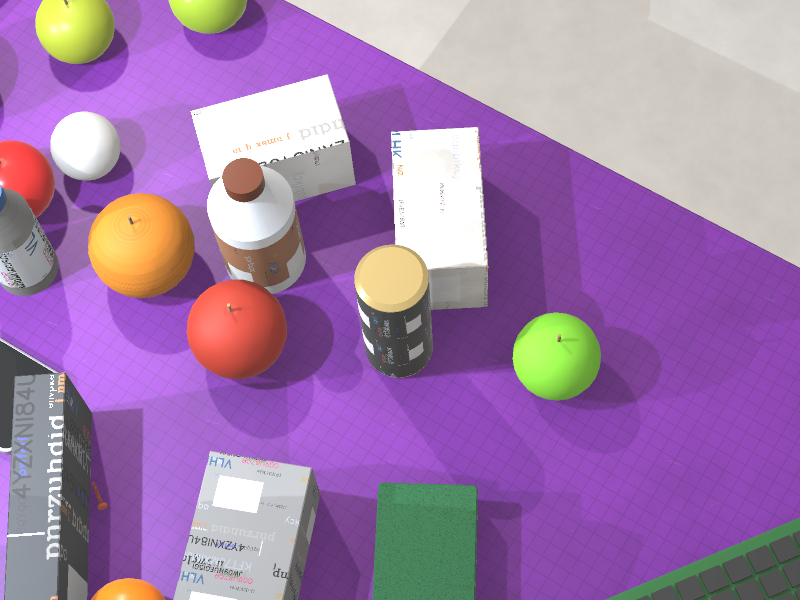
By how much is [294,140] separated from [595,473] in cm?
34.9

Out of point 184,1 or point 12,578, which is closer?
point 12,578

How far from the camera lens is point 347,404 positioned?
3.855ft

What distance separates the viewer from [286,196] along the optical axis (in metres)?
1.14

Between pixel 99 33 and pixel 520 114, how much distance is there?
909 mm

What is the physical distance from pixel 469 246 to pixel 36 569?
39.1 centimetres

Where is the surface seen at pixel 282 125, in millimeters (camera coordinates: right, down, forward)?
(-93, -138, 1198)

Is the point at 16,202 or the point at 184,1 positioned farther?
the point at 184,1

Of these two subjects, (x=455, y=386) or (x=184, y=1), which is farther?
(x=184, y=1)

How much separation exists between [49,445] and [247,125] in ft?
0.98

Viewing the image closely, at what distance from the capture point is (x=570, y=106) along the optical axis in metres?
2.08

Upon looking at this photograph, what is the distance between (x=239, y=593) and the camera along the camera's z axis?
1.05 m

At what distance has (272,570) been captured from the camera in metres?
1.05

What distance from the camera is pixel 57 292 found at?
48.26 inches

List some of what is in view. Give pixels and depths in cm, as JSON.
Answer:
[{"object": "bottle", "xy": [257, 225], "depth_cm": 112.4}, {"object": "ball", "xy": [85, 146], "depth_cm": 122.1}]

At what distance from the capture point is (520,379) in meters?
1.15

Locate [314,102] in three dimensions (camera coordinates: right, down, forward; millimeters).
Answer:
(-68, -157, 1206)

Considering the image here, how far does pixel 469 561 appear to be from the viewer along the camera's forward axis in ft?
3.55
